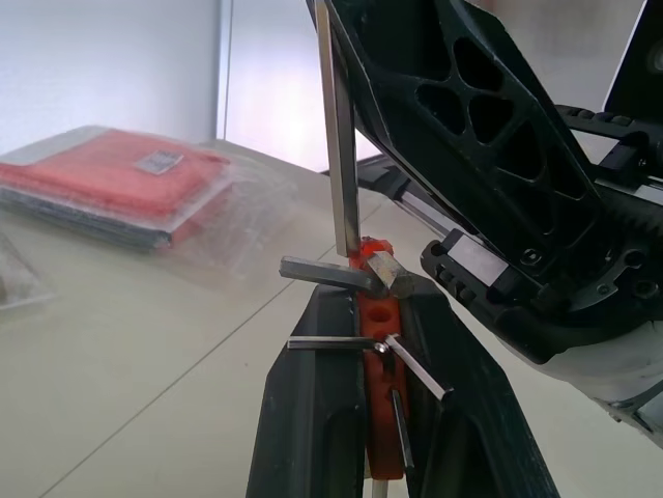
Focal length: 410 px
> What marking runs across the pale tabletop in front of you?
A thin, dark straight line runs diagonally across the tabletop.
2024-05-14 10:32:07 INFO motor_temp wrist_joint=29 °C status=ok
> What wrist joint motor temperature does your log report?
The log reports a wrist joint motor temperature of 29 °C.
> From the camera's point of view, which is nearer: the spot at (30, 284) or the spot at (47, 242)?
the spot at (30, 284)
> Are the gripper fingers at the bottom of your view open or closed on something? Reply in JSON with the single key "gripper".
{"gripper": "closed"}
> Checking: how far is the hex key holder at pixel (376, 311) from my camera right now in cm?
Estimated at 7.6 centimeters.
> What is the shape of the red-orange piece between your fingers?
Long, narrow bar
> What is the direct line distance between the hex key holder at pixel (376, 311) and the spot at (281, 309) in cm?
Just about 35.3 centimeters.
> Range to the spot at (47, 189) in cm?
46.1 centimeters, roughly.
